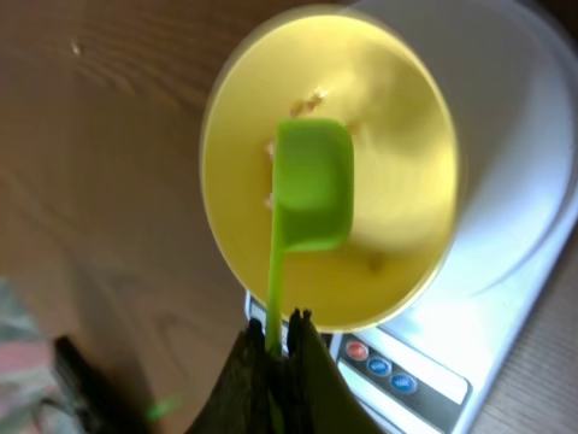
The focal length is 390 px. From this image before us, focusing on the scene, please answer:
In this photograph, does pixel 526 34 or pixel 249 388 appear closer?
pixel 249 388

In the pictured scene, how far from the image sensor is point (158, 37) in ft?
1.067

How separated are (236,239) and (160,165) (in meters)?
0.193

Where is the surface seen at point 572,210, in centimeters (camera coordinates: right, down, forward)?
(10.4, -0.2, 14.9)

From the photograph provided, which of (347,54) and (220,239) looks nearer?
(347,54)

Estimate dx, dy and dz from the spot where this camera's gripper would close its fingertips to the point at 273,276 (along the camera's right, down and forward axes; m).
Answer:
(0.002, -0.019, 0.006)

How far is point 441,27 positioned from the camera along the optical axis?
0.152m

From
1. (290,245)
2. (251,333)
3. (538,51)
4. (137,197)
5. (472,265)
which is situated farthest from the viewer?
(137,197)

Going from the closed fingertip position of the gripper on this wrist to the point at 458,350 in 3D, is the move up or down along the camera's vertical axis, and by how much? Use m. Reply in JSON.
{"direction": "down", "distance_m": 0.027}

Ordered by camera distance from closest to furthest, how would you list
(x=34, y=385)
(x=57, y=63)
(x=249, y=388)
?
(x=249, y=388), (x=57, y=63), (x=34, y=385)

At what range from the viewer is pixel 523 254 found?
15.1 cm

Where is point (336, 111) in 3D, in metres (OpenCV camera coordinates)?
(0.021, -0.048, 0.179)

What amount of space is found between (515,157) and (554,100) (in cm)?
2.1

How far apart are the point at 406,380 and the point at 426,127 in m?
0.130

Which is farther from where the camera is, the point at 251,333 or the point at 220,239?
the point at 220,239

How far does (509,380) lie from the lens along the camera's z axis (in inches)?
7.54

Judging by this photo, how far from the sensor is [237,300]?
0.308 meters

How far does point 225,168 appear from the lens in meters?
0.191

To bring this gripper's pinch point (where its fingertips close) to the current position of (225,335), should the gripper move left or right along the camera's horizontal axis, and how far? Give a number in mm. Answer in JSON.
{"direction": "left", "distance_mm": 47}

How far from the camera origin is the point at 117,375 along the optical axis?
47.2cm

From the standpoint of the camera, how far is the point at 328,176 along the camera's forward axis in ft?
0.368

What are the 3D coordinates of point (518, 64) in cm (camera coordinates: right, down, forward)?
(7.9, -5.3, 13.9)

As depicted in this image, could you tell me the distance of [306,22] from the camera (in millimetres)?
137

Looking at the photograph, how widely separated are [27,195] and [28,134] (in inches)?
4.05

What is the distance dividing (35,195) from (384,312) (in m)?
0.606

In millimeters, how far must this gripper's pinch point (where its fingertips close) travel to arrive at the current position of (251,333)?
10

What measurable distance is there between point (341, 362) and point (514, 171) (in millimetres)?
144
